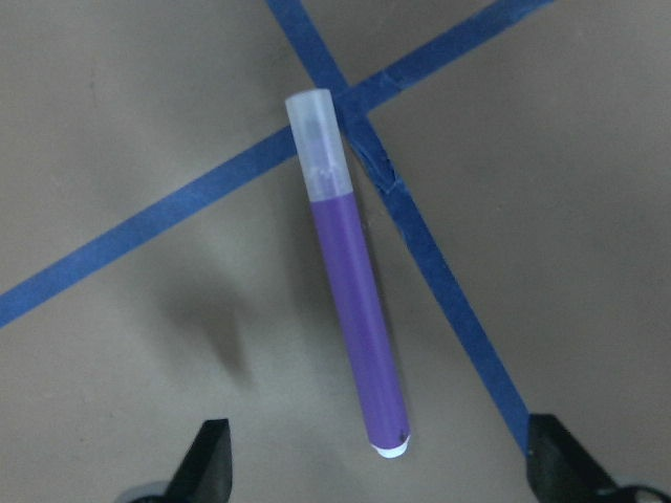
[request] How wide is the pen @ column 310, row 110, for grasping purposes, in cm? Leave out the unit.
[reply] 1.5
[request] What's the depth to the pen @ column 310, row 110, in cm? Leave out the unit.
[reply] 16.0
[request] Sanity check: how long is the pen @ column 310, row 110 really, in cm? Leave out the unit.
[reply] 13.3
